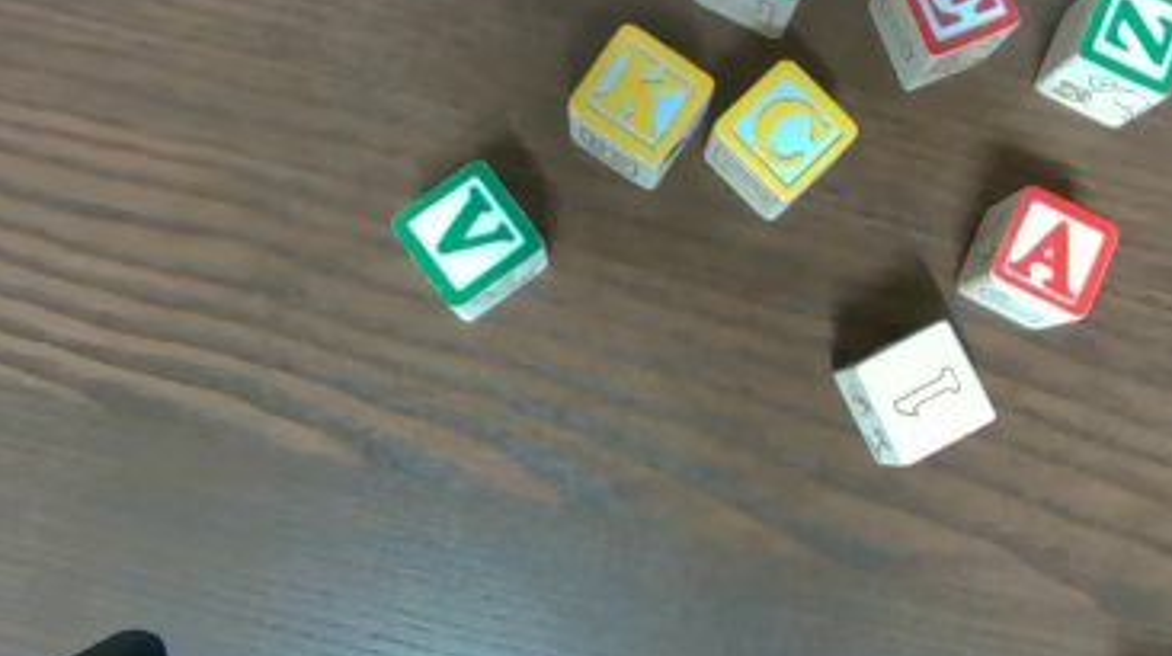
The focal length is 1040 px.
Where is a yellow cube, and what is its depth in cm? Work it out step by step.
Pixel: (642, 97)
Edges: (602, 162), (675, 52)
Size in pixels = sqrt((675 - 602)**2 + (162 - 52)**2) = 132 px
Real size ~ 3.6 cm
Depth = focal length * real size / size in pixels = 1040 * 3.6 / 132 = 28.4 cm
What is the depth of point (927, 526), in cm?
30.5
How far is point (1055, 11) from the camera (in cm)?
32.5
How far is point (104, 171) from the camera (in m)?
0.301
